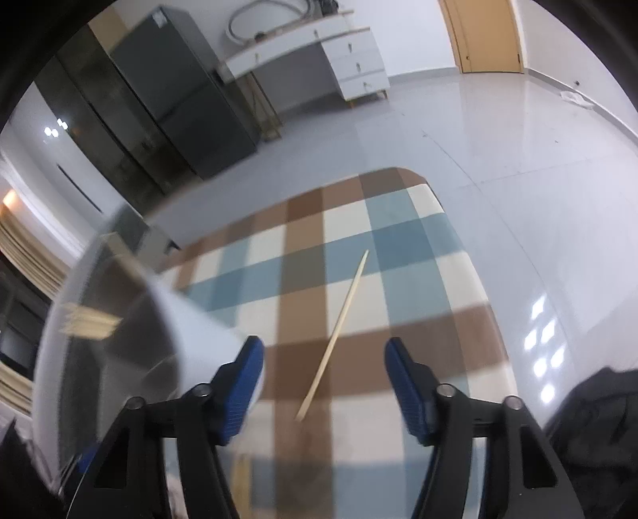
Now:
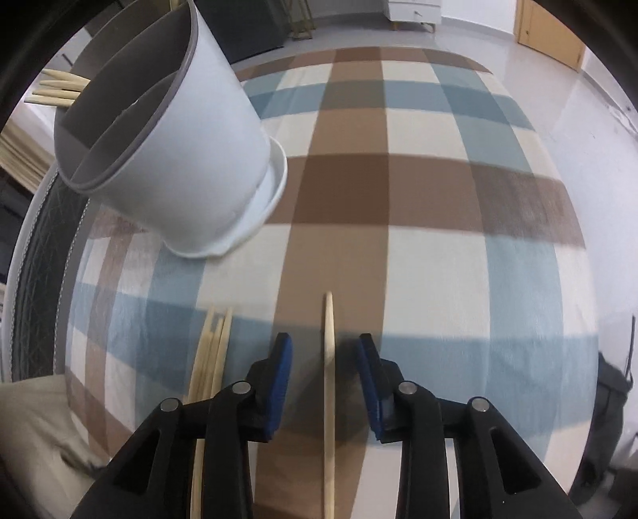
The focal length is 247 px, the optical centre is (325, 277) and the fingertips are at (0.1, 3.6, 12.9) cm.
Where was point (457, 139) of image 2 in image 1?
[382, 303]
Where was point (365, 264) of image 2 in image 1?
[319, 425]
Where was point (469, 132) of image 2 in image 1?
[393, 290]
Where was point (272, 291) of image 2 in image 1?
[269, 442]
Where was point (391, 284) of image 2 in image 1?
[336, 436]
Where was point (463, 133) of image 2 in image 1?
[388, 294]
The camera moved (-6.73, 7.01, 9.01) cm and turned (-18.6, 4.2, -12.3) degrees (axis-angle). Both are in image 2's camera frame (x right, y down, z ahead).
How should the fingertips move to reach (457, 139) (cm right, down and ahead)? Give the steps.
Same point in image 1: (382, 303)
Lens distortion: too large to triangulate
Estimated depth: about 15.8 cm
Right of the camera: about 10.9 cm
Down from the camera: about -11.3 cm
From the fingertips = (right, down, depth) - fingertips = (10.9, -11.3, 15.8) - (0.1, 3.6, 12.9) = (10.8, -14.9, 2.9) cm
Between the fingers? no
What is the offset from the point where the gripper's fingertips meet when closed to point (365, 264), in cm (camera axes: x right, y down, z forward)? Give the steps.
Same point in image 1: (319, 425)
Lens distortion: too large to triangulate
Estimated depth: about 14.2 cm
Right of the camera = (x - centre x) * depth / focal length = (365 - 325) * 14.2 / 247 = 2.3 cm
Down from the camera = (y - centre y) * depth / focal length = (264 - 277) * 14.2 / 247 = -0.7 cm
From the fingertips = (right, down, depth) - fingertips = (2.3, -0.7, 14.2) - (0.1, 3.6, 12.9) = (2.2, -4.3, 1.3) cm
Between the fingers? no
